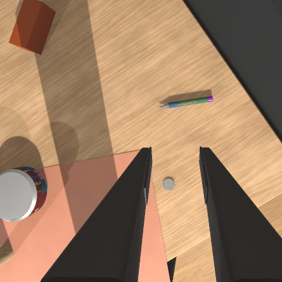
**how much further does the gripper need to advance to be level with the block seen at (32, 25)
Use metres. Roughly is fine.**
0.33 m along the approach axis.

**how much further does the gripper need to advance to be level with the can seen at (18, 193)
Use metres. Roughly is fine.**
0.18 m along the approach axis.

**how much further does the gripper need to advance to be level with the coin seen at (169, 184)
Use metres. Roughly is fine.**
0.20 m along the approach axis.

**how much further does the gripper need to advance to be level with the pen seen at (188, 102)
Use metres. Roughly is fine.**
0.26 m along the approach axis.

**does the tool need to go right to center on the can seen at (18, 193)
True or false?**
false

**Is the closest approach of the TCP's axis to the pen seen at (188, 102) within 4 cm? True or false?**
false

